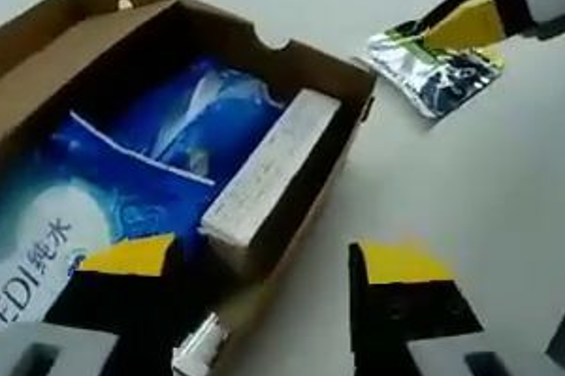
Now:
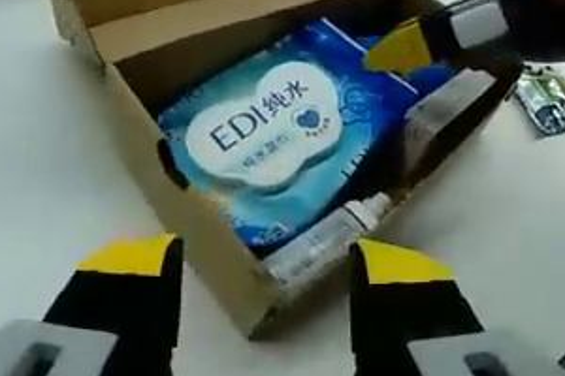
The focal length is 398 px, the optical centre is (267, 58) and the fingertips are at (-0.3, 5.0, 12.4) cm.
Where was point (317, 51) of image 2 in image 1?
[74, 163]
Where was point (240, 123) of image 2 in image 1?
[14, 291]
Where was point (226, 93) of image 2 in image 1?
out of view
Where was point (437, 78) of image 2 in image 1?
[253, 135]
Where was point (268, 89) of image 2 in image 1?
[30, 238]
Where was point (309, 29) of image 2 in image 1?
[57, 137]
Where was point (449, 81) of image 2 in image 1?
[272, 130]
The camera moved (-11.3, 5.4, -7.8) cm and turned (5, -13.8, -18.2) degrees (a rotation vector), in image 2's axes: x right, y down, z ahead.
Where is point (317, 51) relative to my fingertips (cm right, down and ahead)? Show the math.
Match in image 1: (74, 163)
Lens distortion: too large to triangulate
Depth by eye ≈ 29.7 cm
Right of the camera = (x − centre x) × depth ÷ focal length = (317 − 267) × 29.7 ÷ 398 = 3.7 cm
Down from the camera = (y − centre y) × depth ÷ focal length = (51 − 58) × 29.7 ÷ 398 = -0.5 cm
From the fingertips = (right, down, depth) − fingertips = (3.7, -0.5, 29.7) − (-0.3, 5.0, 12.4) = (4.0, -5.5, 17.3) cm
If I closed now, would that point be between the fingertips? no
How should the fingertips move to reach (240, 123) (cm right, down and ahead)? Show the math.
Match in image 1: (14, 291)
Lens distortion: too large to triangulate
Depth by eye ≈ 25.5 cm
Right of the camera = (x − centre x) × depth ÷ focal length = (240 − 267) × 25.5 ÷ 398 = -1.7 cm
Down from the camera = (y − centre y) × depth ÷ focal length = (123 − 58) × 25.5 ÷ 398 = 4.2 cm
From the fingertips = (right, down, depth) − fingertips = (-1.7, 4.2, 25.5) − (-0.3, 5.0, 12.4) = (-1.4, -0.8, 13.1) cm
If I closed now, would that point be between the fingertips? no
